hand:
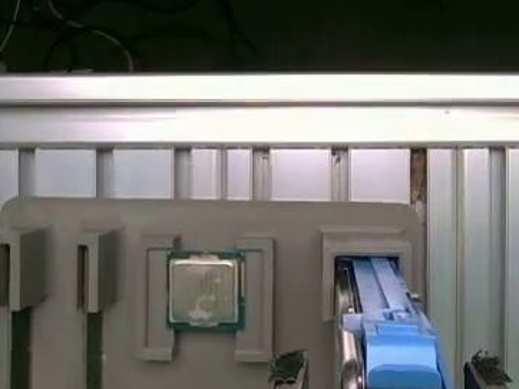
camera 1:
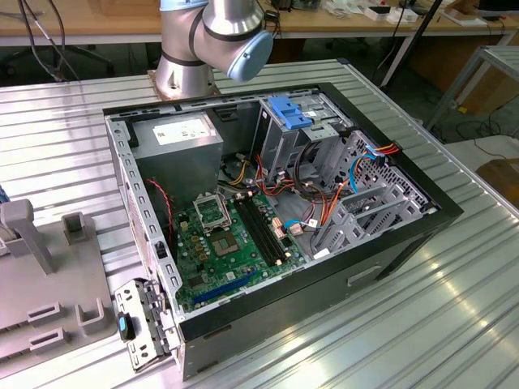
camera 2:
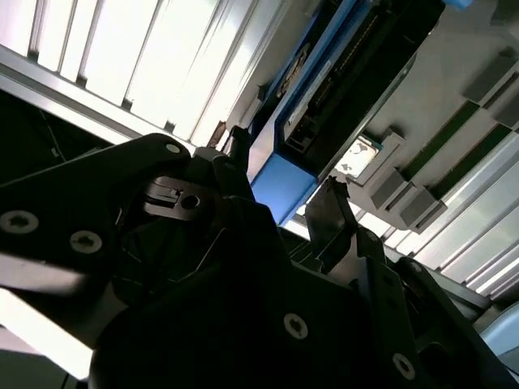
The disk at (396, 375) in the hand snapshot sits 12.6 centimetres from the camera.
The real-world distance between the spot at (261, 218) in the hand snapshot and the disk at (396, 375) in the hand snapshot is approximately 16.1 centimetres.
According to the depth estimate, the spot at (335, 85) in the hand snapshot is 28.0 centimetres from the camera.
